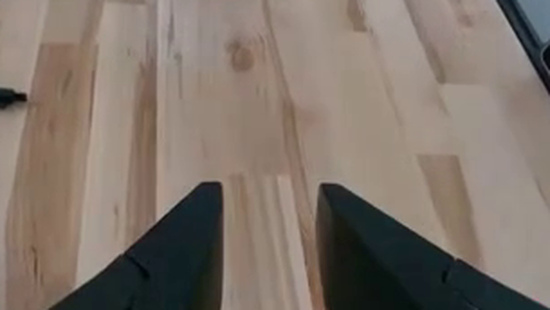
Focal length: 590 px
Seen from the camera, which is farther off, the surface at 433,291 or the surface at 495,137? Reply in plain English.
Of the surface at 433,291 and the surface at 495,137, the one farther from the camera is the surface at 495,137.
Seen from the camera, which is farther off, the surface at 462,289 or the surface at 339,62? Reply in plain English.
Of the surface at 462,289 and the surface at 339,62, the one farther from the camera is the surface at 339,62.
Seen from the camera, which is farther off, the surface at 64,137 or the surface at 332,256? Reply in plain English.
Of the surface at 64,137 and the surface at 332,256, the one farther from the camera is the surface at 64,137.
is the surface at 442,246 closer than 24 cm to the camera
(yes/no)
no
